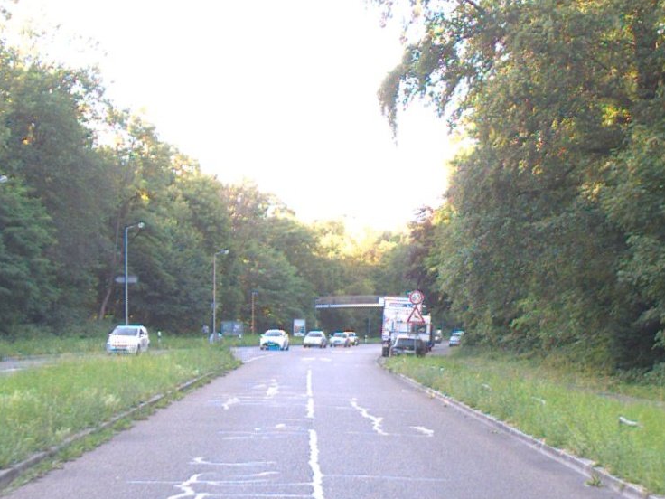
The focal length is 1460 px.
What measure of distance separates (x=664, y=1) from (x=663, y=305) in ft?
24.5

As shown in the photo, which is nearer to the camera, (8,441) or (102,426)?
(8,441)

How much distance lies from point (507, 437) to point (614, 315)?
71.7 feet

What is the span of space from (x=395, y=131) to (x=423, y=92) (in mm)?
1462

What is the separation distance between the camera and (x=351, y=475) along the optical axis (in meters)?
15.1

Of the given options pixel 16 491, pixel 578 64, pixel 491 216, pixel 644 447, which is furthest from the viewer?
pixel 491 216

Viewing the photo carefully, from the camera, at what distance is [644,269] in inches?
1430

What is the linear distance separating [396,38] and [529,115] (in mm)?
4395

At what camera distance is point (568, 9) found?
125 feet

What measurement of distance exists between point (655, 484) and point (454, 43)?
31558 millimetres

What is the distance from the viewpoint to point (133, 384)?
2766cm

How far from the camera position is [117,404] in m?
23.5

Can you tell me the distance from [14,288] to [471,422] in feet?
191

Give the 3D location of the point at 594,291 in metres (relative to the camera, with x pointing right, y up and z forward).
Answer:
(8.57, -1.32, 47.79)

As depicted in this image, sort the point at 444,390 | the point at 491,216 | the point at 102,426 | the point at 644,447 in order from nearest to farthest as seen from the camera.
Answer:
the point at 644,447 → the point at 102,426 → the point at 444,390 → the point at 491,216

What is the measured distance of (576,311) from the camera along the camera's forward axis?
49.2m

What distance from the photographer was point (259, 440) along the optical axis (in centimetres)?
1946

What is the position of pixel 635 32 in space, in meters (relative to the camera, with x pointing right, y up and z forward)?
(8.00, 5.44, 38.93)

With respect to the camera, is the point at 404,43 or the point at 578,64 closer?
the point at 578,64

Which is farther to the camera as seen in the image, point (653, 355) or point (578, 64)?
point (653, 355)

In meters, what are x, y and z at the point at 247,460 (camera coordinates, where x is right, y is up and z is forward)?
(-0.98, -2.30, 16.61)

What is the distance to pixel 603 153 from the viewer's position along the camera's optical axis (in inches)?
1686

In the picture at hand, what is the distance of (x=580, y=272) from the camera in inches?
1908
